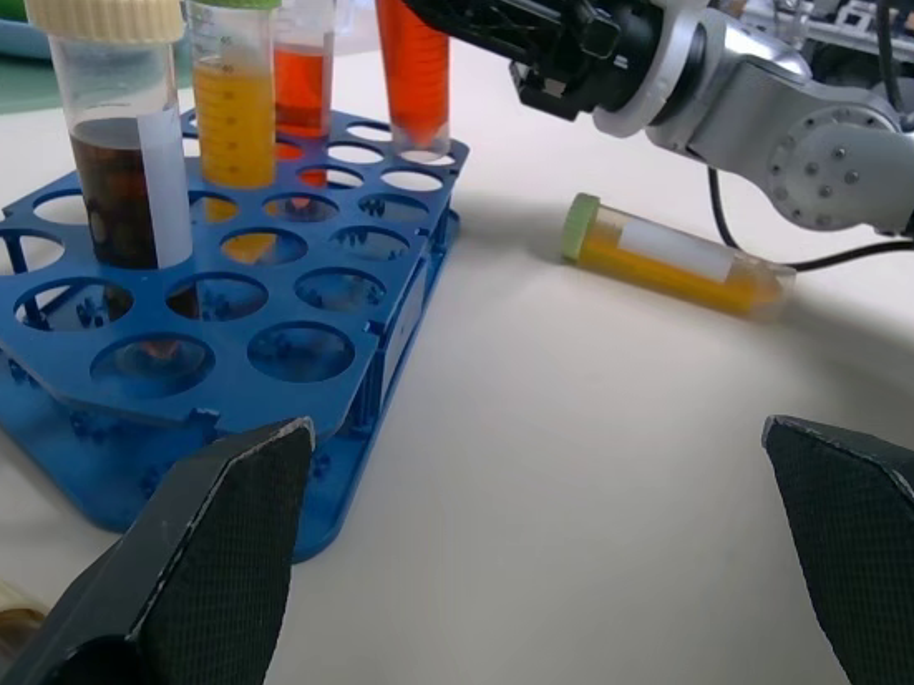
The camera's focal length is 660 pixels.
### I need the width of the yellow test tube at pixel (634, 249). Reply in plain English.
The yellow test tube at pixel (634, 249) measures 31 mm across.

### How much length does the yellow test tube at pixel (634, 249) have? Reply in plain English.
The span of the yellow test tube at pixel (634, 249) along its longest direction is 116 mm.

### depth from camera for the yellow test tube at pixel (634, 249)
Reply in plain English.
The camera is separated from the yellow test tube at pixel (634, 249) by 331 mm.

